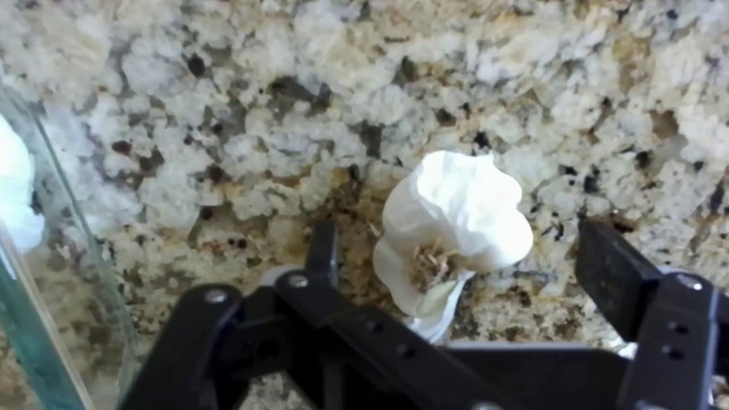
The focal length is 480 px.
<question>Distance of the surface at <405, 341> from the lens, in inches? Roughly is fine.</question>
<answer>4 in</answer>
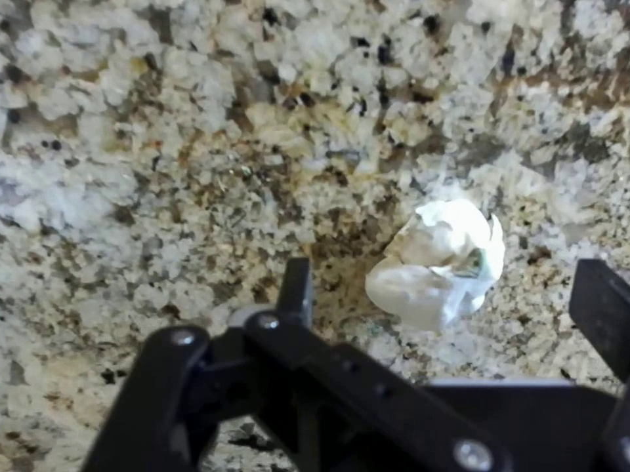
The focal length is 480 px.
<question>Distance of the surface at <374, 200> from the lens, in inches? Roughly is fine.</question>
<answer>8 in</answer>
